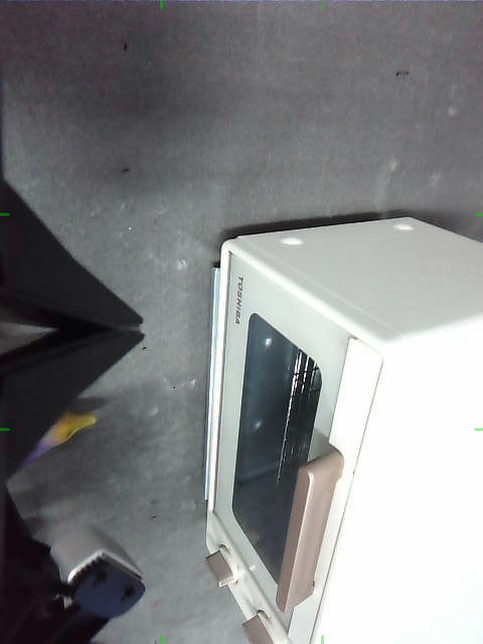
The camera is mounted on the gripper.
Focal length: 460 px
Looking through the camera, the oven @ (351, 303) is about 26.4 cm away.
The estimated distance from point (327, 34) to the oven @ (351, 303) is 22.8 cm.
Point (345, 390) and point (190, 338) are 19.3 cm apart.
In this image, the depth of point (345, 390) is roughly 25.8 cm.
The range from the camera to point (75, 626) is 25.5 cm.
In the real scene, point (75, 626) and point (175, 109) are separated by 32.7 cm, point to point.
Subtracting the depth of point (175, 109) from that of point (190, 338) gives 9.9 cm.
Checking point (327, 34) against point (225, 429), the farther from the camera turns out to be point (225, 429).
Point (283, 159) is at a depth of 38.3 cm.
